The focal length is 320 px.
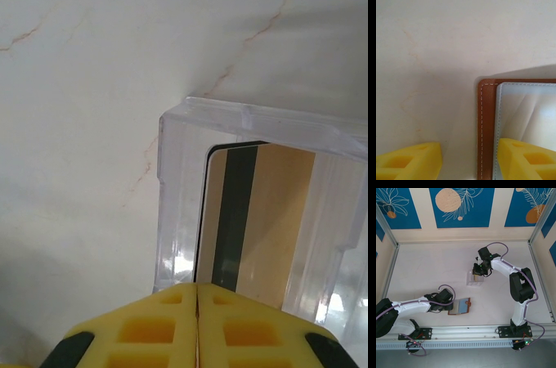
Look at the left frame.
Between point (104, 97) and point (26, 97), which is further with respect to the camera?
point (26, 97)

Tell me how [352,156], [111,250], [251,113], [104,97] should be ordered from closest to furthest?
[352,156]
[251,113]
[104,97]
[111,250]

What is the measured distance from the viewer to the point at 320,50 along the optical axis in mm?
120

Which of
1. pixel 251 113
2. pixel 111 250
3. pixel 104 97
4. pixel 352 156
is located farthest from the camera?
pixel 111 250

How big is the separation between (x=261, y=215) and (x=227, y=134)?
47 mm

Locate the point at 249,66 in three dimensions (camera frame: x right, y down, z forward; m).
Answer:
(0.028, -0.050, 0.135)

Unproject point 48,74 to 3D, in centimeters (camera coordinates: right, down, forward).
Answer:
(-8.2, -6.7, 19.6)

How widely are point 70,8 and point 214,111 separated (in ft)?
0.334

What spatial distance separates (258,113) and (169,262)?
0.098 m

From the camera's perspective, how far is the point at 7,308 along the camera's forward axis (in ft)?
0.983

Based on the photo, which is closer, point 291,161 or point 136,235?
point 291,161

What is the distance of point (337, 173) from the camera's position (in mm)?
127

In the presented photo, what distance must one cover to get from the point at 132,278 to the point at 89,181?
0.067 m

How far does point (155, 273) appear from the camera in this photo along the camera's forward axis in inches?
7.62

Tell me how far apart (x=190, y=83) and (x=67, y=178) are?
0.353ft

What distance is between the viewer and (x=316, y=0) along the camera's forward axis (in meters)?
0.116

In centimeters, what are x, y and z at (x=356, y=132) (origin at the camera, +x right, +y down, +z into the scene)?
(6.7, -2.0, 12.1)

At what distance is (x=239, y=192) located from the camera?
101 mm

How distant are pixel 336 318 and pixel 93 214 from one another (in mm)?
149

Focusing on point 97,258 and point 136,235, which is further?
point 97,258

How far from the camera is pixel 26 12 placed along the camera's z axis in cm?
19.2

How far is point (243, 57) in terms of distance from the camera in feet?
0.443

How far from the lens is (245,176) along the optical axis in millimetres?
101
